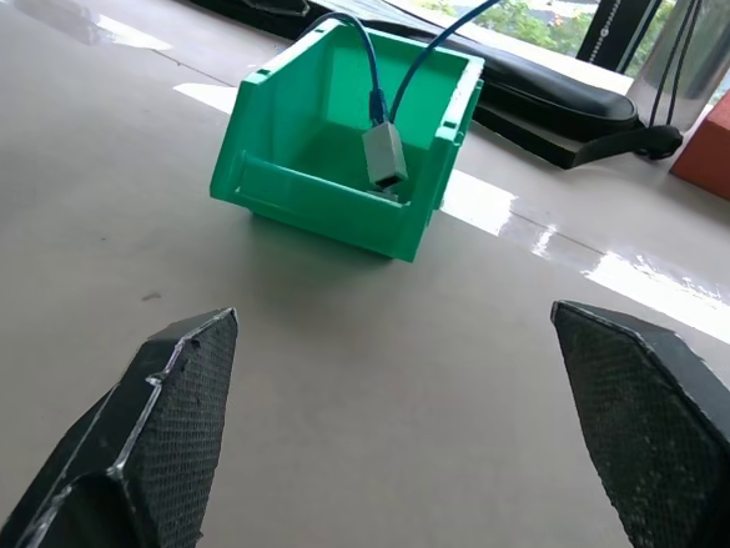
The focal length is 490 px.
Would pixel 655,391 be farther from the viewpoint than pixel 567,94? Return a boolean.
false

Any idea how far pixel 627,286 is from pixel 655,391?
27.3 centimetres

Give me the difference in range between pixel 627,286 and pixel 444,486, the first being farther.
11.6 centimetres

Please determine whether pixel 454,321 is closer to the camera than pixel 406,536. Return a boolean.
false

Measure how far pixel 439,355 and pixel 567,94 are from each other.
33.5 centimetres

How far are pixel 444,486 and pixel 406,536 from each other?
2.6 centimetres

what depth is pixel 439,355 at
24.8 centimetres

